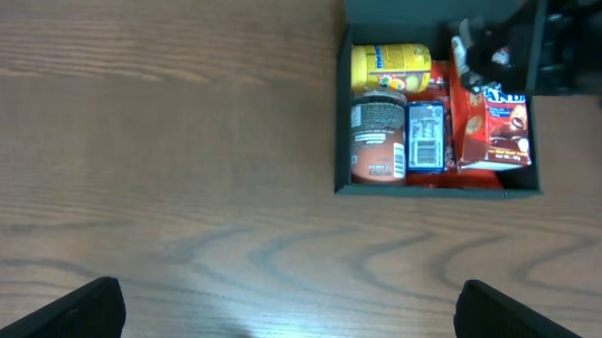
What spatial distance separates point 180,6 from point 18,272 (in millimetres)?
388

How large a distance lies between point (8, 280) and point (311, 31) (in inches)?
18.91

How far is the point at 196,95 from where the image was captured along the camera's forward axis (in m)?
0.46

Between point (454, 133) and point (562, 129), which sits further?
point (562, 129)

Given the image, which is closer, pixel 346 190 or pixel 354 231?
pixel 346 190

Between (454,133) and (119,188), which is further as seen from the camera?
(119,188)

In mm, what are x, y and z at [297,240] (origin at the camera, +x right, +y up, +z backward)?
(-5, -84, -430)

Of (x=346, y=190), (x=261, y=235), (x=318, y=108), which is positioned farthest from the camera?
(x=318, y=108)

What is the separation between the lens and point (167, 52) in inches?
18.35

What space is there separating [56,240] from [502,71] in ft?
1.64

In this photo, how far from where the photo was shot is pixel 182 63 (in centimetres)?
46.4

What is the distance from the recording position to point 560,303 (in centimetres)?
42.8

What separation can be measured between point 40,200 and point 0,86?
16.4 cm

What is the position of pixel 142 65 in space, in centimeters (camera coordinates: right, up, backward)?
(-20.6, 13.4, -46.2)

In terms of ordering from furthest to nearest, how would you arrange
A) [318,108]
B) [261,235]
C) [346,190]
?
1. [318,108]
2. [261,235]
3. [346,190]

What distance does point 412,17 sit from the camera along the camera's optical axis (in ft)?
1.30

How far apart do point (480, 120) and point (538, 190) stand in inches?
3.54

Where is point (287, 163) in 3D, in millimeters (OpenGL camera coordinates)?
(-18, 6, -446)

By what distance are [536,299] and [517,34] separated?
0.32 m

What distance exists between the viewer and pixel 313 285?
16.60 inches

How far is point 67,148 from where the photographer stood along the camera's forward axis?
440mm

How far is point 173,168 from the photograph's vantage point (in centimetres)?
44.0

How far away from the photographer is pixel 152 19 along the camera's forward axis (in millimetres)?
473
